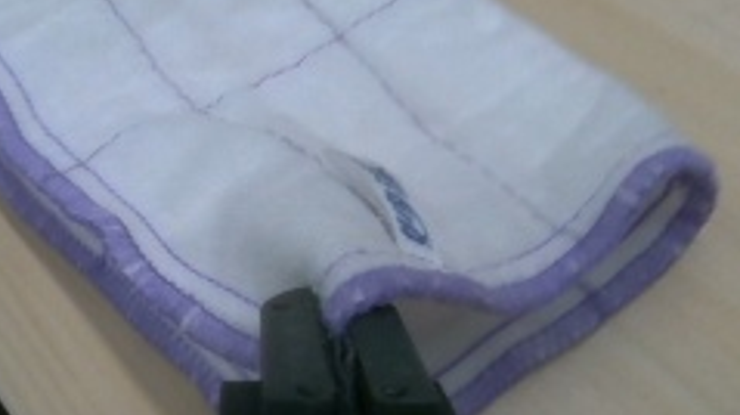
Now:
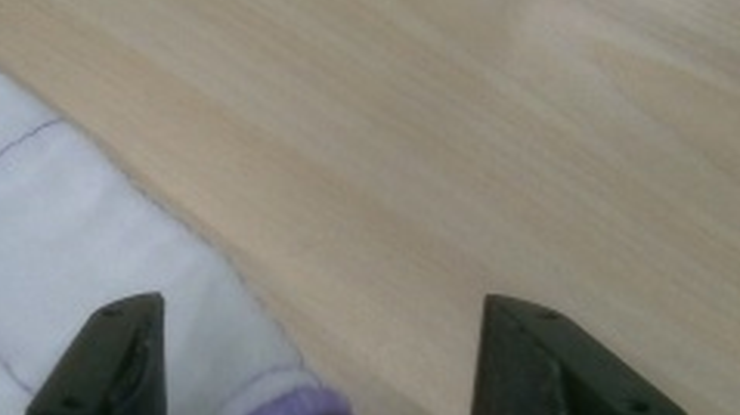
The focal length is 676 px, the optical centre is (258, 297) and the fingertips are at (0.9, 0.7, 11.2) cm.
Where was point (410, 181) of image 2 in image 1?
out of view
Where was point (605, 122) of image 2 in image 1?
out of view
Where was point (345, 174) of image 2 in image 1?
[698, 42]
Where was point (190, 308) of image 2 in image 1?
[578, 108]
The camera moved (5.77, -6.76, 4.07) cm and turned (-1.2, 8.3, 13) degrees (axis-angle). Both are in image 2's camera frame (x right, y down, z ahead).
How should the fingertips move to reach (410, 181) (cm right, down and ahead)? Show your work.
Match in image 1: out of view, so can't triangulate
Estimated depth: about 15.1 cm
Right of the camera = (x - centre x) * depth / focal length = (410 - 258) * 15.1 / 676 = 3.4 cm
Down from the camera = (y - centre y) * depth / focal length = (181 - 297) * 15.1 / 676 = -2.6 cm
From the fingertips = (right, down, depth) - fingertips = (3.4, -2.6, 15.1) - (0.9, 0.7, 11.2) = (2.5, -3.3, 3.9) cm
Between the fingers? no
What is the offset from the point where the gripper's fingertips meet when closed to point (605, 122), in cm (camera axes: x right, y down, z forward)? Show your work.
Match in image 1: out of view, so can't triangulate
Estimated depth: about 15.3 cm
Right of the camera = (x - centre x) * depth / focal length = (605 - 258) * 15.3 / 676 = 7.9 cm
Down from the camera = (y - centre y) * depth / focal length = (122 - 297) * 15.3 / 676 = -4.0 cm
From the fingertips = (right, down, depth) - fingertips = (7.9, -4.0, 15.3) - (0.9, 0.7, 11.2) = (7.0, -4.7, 4.1) cm
Between the fingers? no
